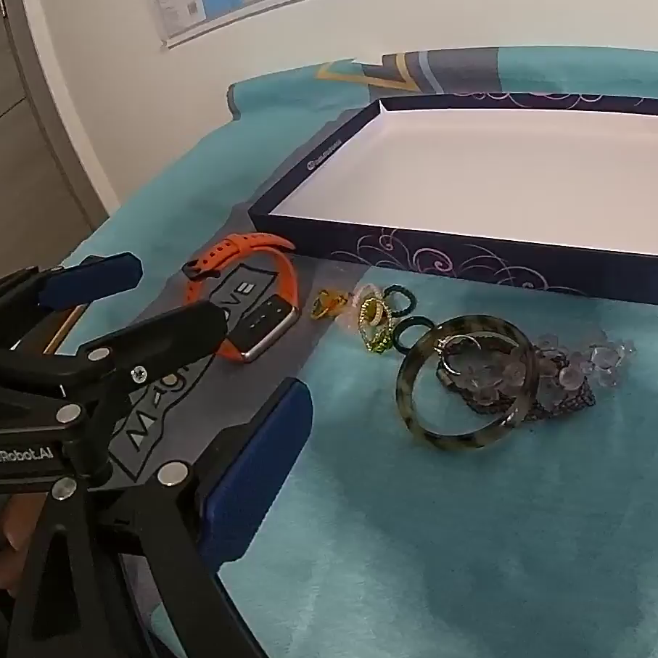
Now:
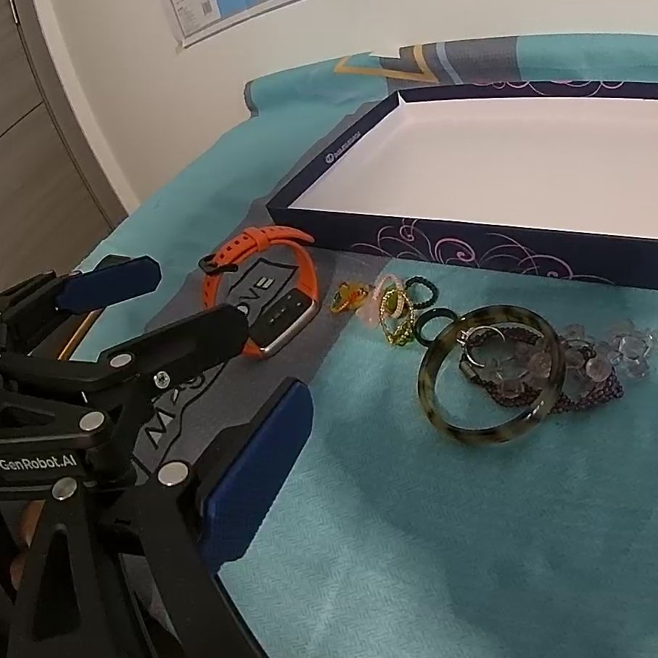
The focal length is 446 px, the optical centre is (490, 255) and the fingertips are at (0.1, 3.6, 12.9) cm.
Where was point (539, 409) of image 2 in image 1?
[514, 415]
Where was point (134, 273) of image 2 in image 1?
[115, 270]
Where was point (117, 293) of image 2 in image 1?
[98, 290]
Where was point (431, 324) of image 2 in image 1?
[408, 332]
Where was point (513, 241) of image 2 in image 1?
[490, 252]
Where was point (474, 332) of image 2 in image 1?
[450, 341]
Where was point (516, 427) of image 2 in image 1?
[491, 433]
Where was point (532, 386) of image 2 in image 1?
[507, 394]
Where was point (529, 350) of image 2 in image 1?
[504, 359]
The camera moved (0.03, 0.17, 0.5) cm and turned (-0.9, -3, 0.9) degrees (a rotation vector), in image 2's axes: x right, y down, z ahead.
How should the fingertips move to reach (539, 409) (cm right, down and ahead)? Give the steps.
Same point in image 1: (514, 415)
Lens distortion: small
With the camera's turn undone = (514, 415) rotated by (0.9, 3, -0.9) degrees = (540, 407)
Parallax in y = 407 - 409 = -2 px, too small to triangulate
Estimated depth ~ 15.3 cm
Right of the camera ~ 1.8 cm
Down from the camera ~ 5.5 cm
Offset = (right, down, depth) - fingertips = (1.8, 5.5, 15.3) - (0.1, 3.6, 12.9) = (1.7, 1.9, 2.4) cm
Is that point where the fingertips would close? no
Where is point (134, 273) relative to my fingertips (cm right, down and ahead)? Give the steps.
Same point in image 1: (115, 270)
Lens distortion: too large to triangulate
Estimated depth ~ 16.8 cm
Right of the camera ~ -17.6 cm
Down from the camera ~ 0.9 cm
Offset = (right, down, depth) - fingertips = (-17.6, 0.9, 16.8) - (0.1, 3.6, 12.9) = (-17.7, -2.7, 3.9) cm
Is that point where the fingertips would close? no
